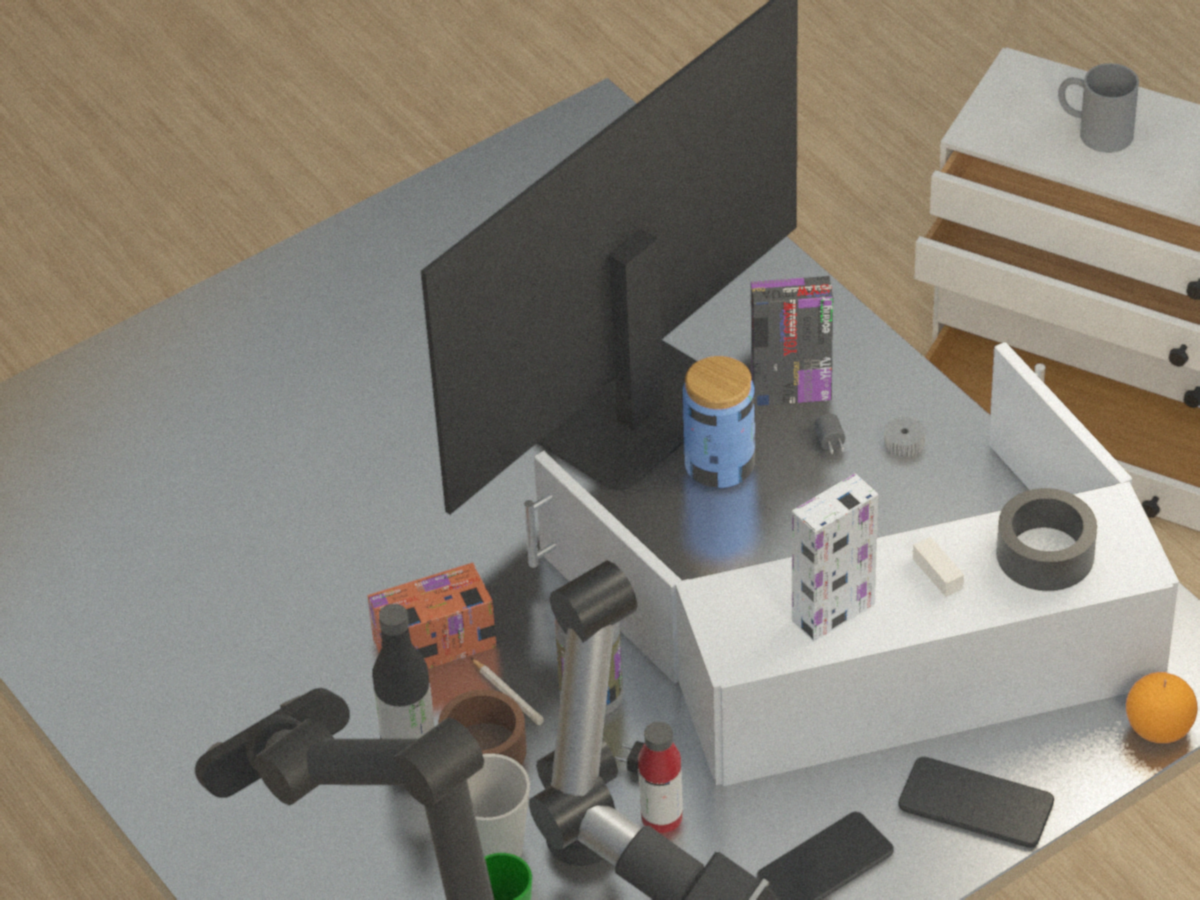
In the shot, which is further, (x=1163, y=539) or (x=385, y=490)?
(x=1163, y=539)

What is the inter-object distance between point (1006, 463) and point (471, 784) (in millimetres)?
794

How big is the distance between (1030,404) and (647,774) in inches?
25.77

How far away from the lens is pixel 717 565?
407.1 centimetres

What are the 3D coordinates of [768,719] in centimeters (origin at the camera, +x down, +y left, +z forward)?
(28.6, -17.9, 379.1)

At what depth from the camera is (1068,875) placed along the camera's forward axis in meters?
4.537

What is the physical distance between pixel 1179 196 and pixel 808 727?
1.272 m

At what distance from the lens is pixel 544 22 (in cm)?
572.3

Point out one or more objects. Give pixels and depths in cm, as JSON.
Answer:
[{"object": "box", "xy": [441, 614], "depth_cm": 393.1}, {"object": "bottle", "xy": [660, 779], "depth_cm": 374.7}]

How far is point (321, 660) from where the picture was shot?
13.111 feet

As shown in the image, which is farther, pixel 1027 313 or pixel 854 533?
pixel 1027 313

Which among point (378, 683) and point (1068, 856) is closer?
point (378, 683)

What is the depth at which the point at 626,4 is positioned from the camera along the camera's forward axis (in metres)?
5.746

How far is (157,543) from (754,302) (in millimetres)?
743

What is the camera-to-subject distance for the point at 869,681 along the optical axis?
378.9 cm

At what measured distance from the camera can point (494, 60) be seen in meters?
5.664

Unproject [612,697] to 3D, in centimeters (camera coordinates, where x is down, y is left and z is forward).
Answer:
(27.1, -1.4, 391.4)

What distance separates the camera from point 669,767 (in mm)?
3740
